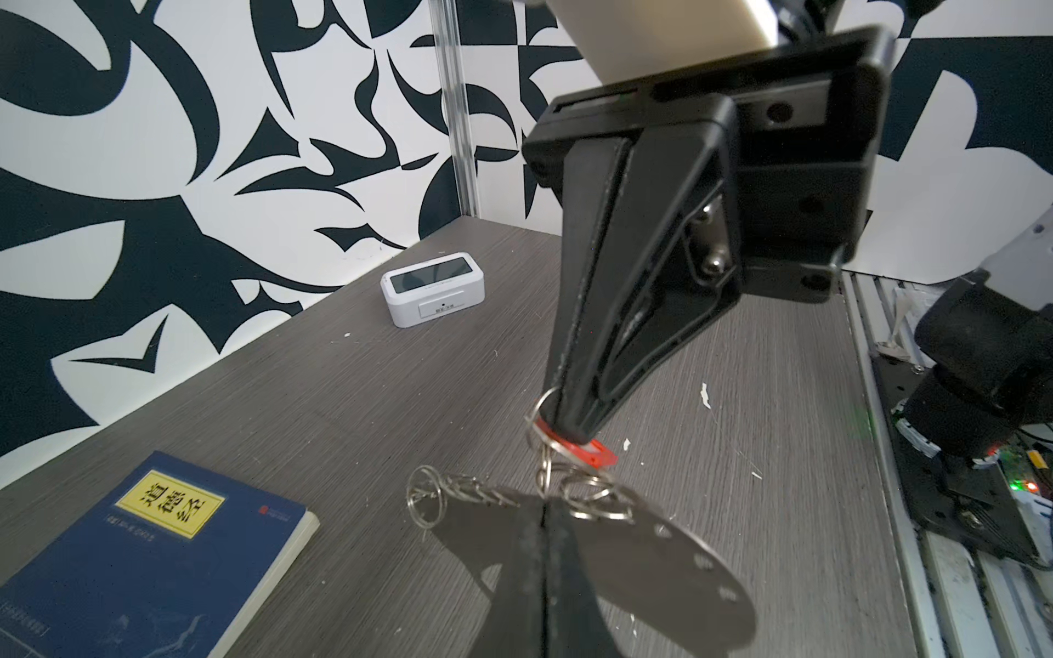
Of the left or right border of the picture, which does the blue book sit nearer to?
Left.
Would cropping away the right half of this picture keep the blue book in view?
Yes.
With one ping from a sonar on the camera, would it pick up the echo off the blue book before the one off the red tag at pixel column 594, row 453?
No.
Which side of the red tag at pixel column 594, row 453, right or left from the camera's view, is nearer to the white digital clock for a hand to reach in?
Left.
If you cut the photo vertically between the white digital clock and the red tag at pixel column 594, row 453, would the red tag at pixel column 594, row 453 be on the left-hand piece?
No.
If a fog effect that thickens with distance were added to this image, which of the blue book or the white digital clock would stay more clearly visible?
The blue book.
